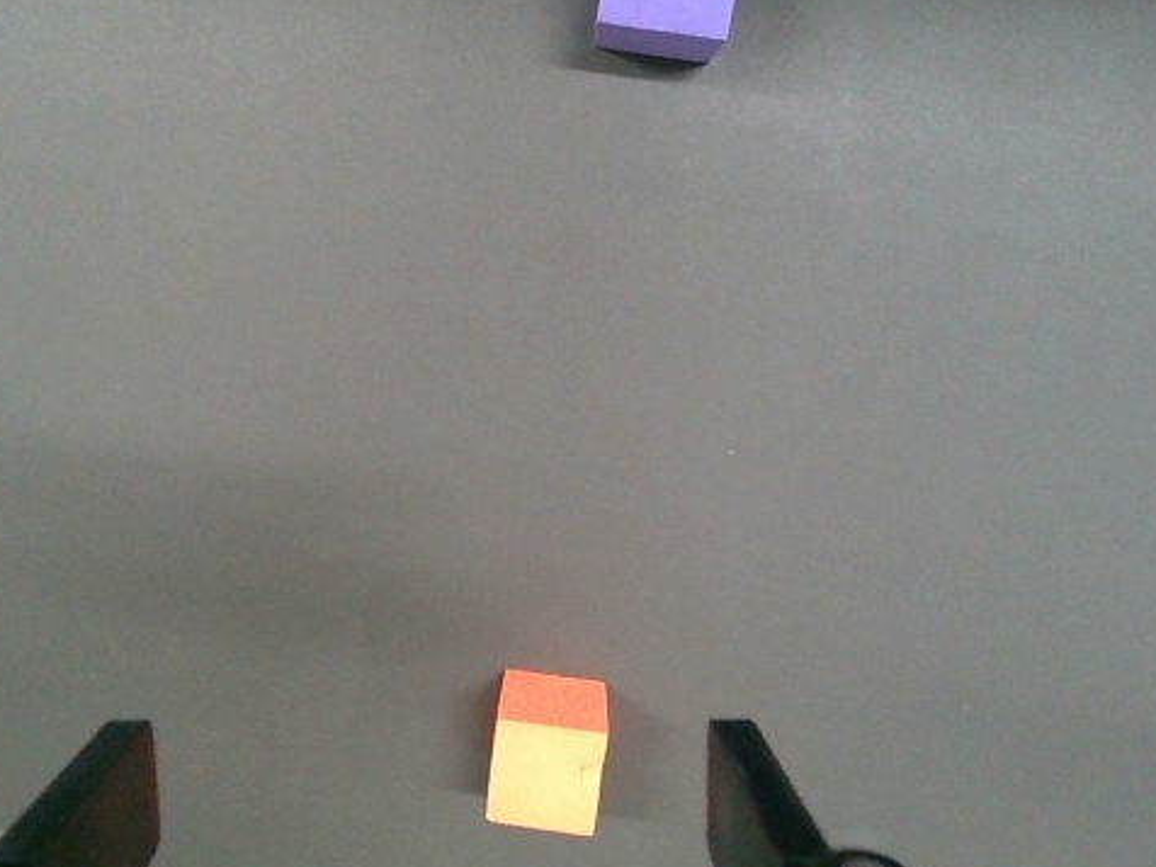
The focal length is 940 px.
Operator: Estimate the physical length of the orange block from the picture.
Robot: About 0.085 metres.
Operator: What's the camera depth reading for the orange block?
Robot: About 0.510 metres.
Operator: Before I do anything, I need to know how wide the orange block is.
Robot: About 0.060 metres.
